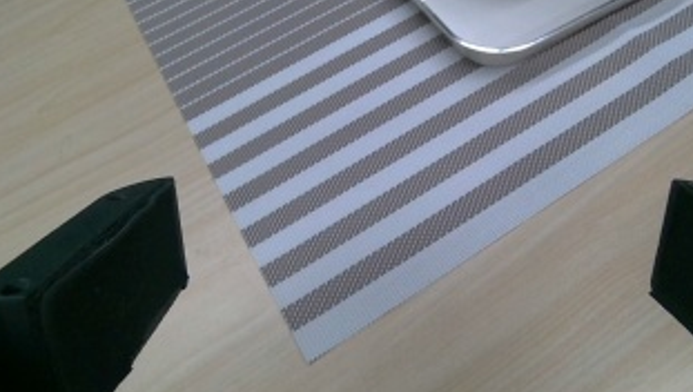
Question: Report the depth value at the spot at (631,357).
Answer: approx. 0.179 meters

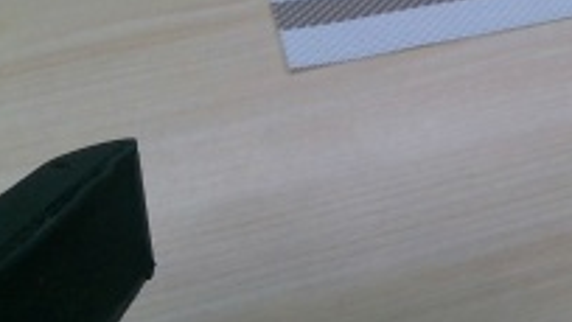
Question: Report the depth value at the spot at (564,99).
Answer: approx. 0.161 meters

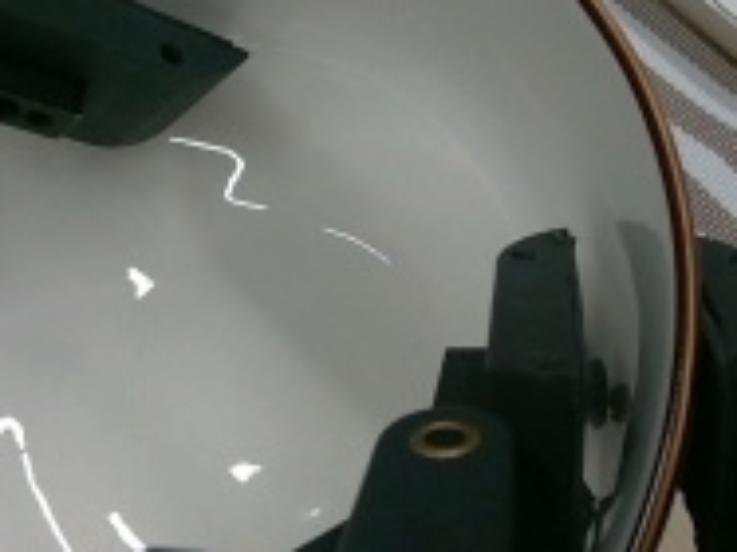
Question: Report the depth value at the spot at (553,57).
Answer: approx. 0.089 meters

